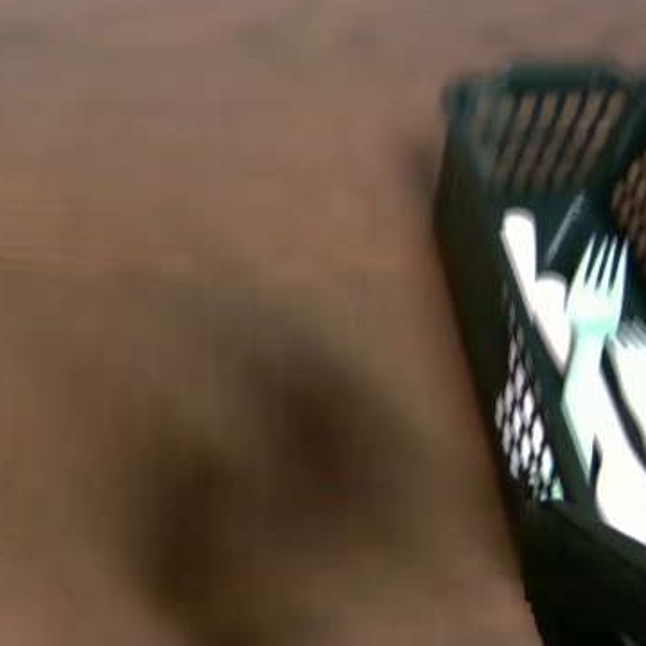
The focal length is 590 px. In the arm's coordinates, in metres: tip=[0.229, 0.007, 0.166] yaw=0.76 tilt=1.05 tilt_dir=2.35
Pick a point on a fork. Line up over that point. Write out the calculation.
Fork: at (641, 361)
Going straight down, the gripper lands at: (245, 642)
Offset right in the image: about 0.204 m
Offset up in the image: about 0.128 m
Image right, in the arm's axes = (cos(yaw), sin(yaw)) = (cos(0.76), sin(0.76)) = (0.725, 0.689)
Image up, in the arm's axes = (-sin(yaw), cos(yaw)) = (-0.689, 0.725)
Move = offset right * image right + offset up * image up = 0.204 * (0.725, 0.689) + 0.128 * (-0.689, 0.725) = (0.060, 0.233) m
Goal = tip + move = (0.229, 0.007) + (0.060, 0.233) = (0.289, 0.240) m
Distance to move = sqrt(0.060^2 + 0.233^2) = 0.241 m
Already lined up (within 0.02 m)? 0.241 >= 0.02, so no
